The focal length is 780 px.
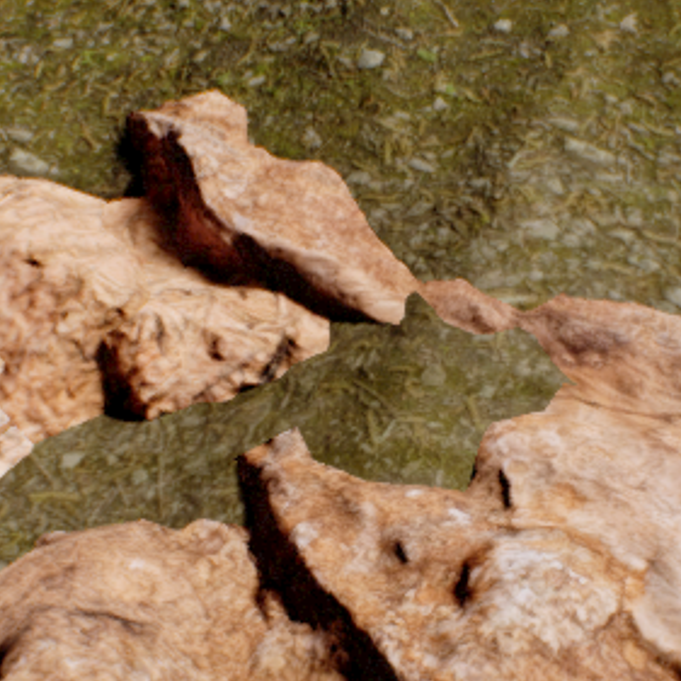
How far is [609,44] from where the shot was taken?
35706 mm

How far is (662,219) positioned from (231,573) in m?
20.2

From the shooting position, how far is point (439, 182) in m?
32.0

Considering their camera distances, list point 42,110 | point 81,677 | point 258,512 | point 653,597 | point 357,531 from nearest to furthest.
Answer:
1. point 81,677
2. point 653,597
3. point 357,531
4. point 258,512
5. point 42,110

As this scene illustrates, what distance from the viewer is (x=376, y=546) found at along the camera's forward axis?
794 inches

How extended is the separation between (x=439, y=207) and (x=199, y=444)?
13114 mm

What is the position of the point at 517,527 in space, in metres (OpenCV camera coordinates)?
(4.82, 5.09, 20.14)

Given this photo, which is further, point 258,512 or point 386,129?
point 386,129

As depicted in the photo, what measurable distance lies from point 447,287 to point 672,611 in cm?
1392

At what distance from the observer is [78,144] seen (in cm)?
3871

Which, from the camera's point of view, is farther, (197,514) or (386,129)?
(386,129)

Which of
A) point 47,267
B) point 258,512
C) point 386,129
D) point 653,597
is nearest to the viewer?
point 653,597

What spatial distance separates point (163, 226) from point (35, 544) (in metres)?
14.1

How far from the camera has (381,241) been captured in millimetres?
30410

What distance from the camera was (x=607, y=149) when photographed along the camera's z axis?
103ft

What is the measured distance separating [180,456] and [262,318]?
19.0 ft

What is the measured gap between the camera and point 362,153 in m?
34.2

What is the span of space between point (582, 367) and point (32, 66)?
32.3 meters

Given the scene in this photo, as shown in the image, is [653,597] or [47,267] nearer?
[653,597]

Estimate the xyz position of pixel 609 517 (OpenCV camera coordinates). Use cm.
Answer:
(726, 480, 1985)

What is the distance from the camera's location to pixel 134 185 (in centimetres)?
3646

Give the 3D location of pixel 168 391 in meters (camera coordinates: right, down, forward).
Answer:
(-5.80, 1.91, 27.42)

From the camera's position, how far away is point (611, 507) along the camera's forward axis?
65.9 ft
